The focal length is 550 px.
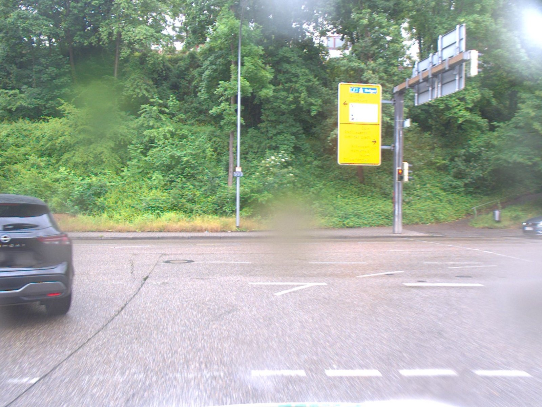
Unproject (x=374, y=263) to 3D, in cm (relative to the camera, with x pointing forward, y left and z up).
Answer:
(1382, -263, -144)

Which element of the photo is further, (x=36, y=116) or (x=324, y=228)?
(x=36, y=116)

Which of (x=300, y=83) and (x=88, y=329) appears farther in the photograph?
(x=300, y=83)

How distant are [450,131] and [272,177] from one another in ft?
45.1

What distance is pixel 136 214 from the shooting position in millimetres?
26967

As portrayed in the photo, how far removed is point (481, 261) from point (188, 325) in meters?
9.78

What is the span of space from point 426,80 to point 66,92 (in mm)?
23224

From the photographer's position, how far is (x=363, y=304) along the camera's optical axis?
27.5ft

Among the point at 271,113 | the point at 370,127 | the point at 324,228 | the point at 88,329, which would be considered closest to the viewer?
the point at 88,329

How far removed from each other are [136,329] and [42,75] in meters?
37.1

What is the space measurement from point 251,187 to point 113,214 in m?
6.85

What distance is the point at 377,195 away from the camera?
30673mm

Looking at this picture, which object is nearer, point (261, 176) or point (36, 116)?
point (261, 176)

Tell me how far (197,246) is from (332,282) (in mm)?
8948

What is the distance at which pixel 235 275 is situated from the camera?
11547mm

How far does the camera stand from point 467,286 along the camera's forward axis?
10.3m

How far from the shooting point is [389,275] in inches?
458

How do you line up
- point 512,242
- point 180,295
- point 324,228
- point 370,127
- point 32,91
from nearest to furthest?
point 180,295, point 512,242, point 370,127, point 324,228, point 32,91

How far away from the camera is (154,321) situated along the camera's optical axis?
7.19m

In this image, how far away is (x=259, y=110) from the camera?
4075cm

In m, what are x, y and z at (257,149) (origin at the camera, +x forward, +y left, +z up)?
(32.46, 0.80, 3.03)

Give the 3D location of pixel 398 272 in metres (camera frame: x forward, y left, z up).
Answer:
(11.96, -2.80, -1.46)

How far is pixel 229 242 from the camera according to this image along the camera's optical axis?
2062cm
